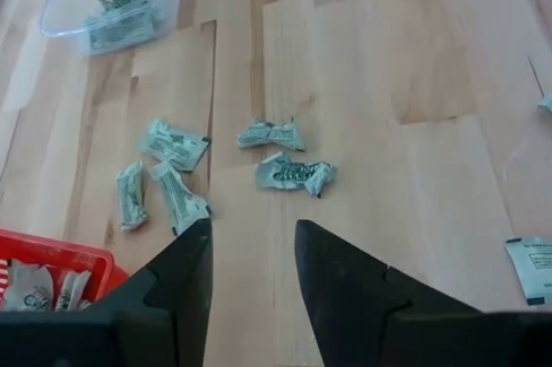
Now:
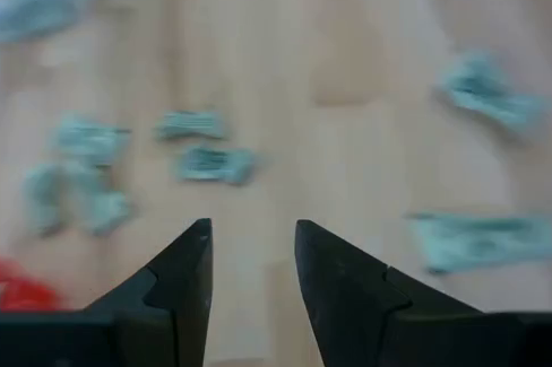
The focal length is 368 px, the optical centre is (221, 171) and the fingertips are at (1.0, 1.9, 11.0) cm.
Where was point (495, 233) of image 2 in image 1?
out of view
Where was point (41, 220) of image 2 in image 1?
[128, 218]
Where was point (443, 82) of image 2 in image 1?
[549, 102]
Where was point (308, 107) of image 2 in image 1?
[391, 123]
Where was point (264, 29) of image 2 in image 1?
[347, 45]
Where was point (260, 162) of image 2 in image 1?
[340, 175]
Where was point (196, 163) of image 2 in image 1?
[275, 172]
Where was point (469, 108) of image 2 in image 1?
out of view
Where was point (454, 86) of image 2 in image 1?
out of view
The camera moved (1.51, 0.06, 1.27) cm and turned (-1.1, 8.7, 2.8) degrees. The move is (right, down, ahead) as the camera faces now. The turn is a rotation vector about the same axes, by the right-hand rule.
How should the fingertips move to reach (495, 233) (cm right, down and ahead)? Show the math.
In image 1: out of view, so can't triangulate
Depth by eye ≈ 18.2 cm
Right of the camera ≈ 13.7 cm
Down from the camera ≈ 3.1 cm
From the fingertips = (right, down, depth) − fingertips = (13.7, 3.1, 18.2) − (1.0, 1.9, 11.0) = (12.7, 1.2, 7.2) cm
Between the fingers? no
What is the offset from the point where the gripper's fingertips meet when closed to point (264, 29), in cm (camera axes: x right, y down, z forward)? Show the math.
In image 1: (347, 45)
Lens distortion: small
Corrected for the turn = (347, 45) rotated by (1.1, -8.7, -2.8) degrees = (282, 37)
Disparity in x = 282 − 264 = 18 px
Pixels from centre = 282 − 221 = 61 px
Depth = (focal length × move right − pixels from centre × move ahead) / disparity = (368 × 1.51 − 61 × 1.27) / 18 = (555.68 − 77.47) / 18 = 478.21 / 18 = 26.6 cm
Right of the camera = (x − centre x) × depth / focal length = (264 − 221) × 26.6 / 368 = 3.1 cm
Down from the camera = (y − centre y) × depth / focal length = (29 − 171) × 26.6 / 368 = -10.3 cm
From the fingertips = (right, down, depth) − fingertips = (3.1, -10.3, 26.6) − (1.0, 1.9, 11.0) = (2.1, -12.2, 15.6) cm
Between the fingers? no
